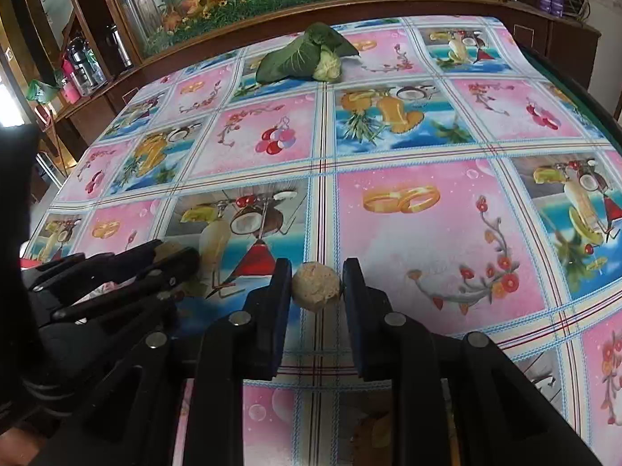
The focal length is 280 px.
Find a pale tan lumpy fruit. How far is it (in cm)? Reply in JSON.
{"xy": [315, 286], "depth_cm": 11.0}
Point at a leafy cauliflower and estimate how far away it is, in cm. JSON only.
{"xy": [309, 57], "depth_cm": 30.8}
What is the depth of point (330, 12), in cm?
93.1
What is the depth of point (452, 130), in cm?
22.0
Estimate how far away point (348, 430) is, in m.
0.095
